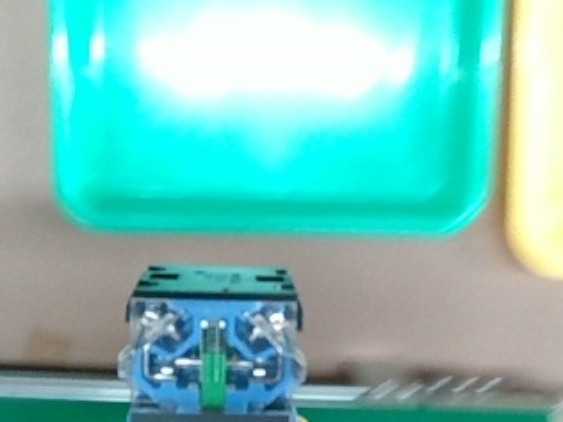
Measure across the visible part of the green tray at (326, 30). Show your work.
True size ≈ 25.1 cm
Edges: (50, 30), (501, 30)
Size in the image = 501 − 50 = 451 px
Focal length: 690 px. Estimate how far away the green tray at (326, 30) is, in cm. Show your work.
Distance = focal length × true size ÷ size in the image = 690 × 25.1 ÷ 451 = 38.4 cm
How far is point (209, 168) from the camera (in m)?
0.420
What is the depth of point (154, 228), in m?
0.404
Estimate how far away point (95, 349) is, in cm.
44.2
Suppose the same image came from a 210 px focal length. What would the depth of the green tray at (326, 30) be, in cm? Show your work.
Distance = focal length × true size ÷ size in the image = 210 × 25.1 ÷ 451 = 11.7 cm
